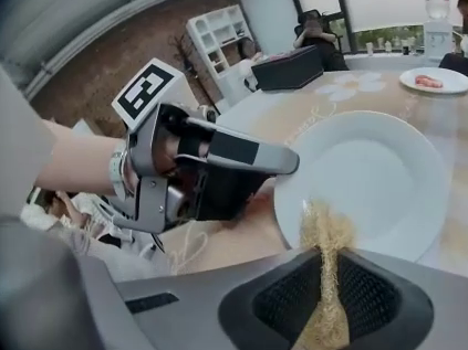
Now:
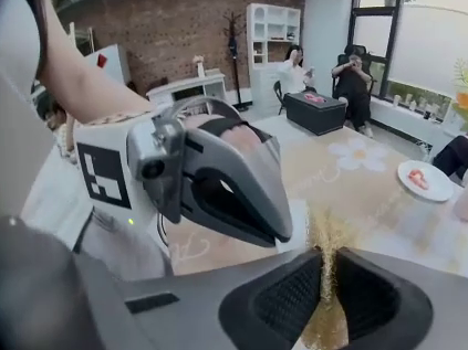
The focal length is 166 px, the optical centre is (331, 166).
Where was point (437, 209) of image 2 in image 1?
[463, 100]
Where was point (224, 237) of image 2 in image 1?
[222, 221]
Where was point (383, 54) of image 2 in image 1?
[338, 9]
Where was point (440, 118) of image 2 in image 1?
[421, 48]
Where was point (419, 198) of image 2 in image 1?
[438, 95]
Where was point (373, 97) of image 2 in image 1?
[346, 55]
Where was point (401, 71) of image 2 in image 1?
[362, 19]
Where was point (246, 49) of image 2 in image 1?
[203, 63]
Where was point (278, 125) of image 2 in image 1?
[255, 99]
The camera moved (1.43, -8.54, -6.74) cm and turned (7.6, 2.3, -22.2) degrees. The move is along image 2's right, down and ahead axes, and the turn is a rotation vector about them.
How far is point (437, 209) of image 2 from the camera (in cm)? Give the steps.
Match in image 1: (463, 100)
Lens distortion: too large to triangulate
Depth by eye ~ 32.9 cm
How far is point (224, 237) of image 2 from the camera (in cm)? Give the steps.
Match in image 1: (222, 221)
Lens distortion: too large to triangulate
Depth by eye ~ 23.7 cm
